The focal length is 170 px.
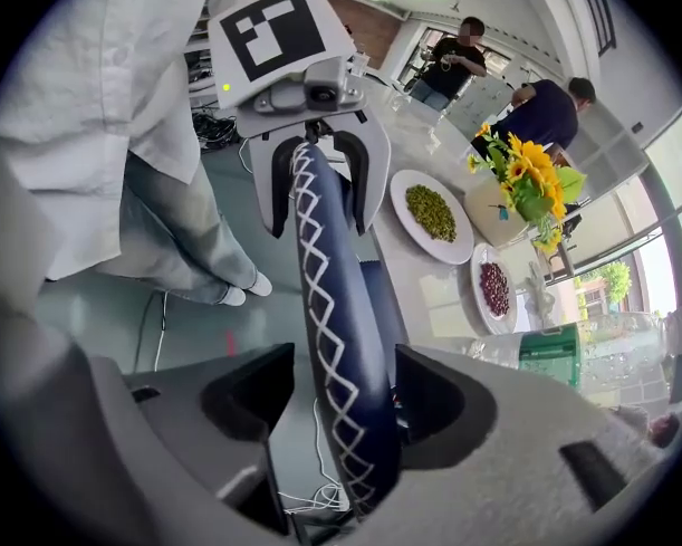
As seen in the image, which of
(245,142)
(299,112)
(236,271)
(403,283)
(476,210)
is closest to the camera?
(299,112)

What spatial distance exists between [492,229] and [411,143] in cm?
24.3

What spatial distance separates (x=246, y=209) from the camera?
0.938 meters

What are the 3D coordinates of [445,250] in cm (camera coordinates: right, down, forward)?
(13.2, -2.7, 19.0)

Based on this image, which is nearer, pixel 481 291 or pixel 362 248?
pixel 481 291

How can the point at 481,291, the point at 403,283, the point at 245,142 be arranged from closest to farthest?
the point at 403,283 → the point at 481,291 → the point at 245,142

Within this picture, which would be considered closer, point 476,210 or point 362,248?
point 476,210

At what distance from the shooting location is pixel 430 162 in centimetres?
28.4

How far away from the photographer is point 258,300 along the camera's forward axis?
830mm

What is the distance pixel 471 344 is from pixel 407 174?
24.8 cm

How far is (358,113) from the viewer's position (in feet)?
0.324

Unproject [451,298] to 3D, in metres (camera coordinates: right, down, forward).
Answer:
(0.133, 0.032, 0.182)

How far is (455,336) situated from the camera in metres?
0.168

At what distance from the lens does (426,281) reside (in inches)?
6.96

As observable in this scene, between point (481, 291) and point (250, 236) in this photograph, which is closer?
point (481, 291)

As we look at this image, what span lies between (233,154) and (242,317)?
121.7 cm

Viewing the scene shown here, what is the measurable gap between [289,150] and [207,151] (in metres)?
1.584

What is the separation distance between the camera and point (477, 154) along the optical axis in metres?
0.492

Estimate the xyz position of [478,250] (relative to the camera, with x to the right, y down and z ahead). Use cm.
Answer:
(21.2, -3.2, 21.5)

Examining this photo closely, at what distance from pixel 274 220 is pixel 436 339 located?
199 millimetres

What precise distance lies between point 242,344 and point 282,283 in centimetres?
38.1

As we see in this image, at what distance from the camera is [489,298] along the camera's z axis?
194mm

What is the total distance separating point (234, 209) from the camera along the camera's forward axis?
916 mm
